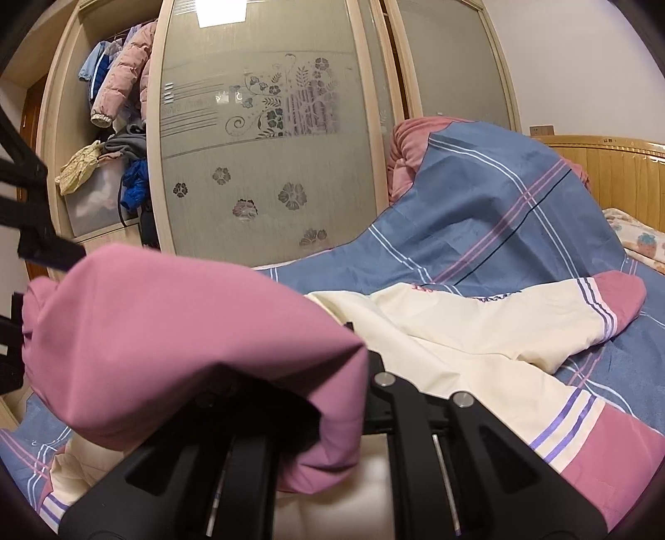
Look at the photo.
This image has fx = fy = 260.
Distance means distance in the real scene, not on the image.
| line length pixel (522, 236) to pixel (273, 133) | 74.5 cm |
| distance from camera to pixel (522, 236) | 39.6 cm |
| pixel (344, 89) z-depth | 75.1 cm |
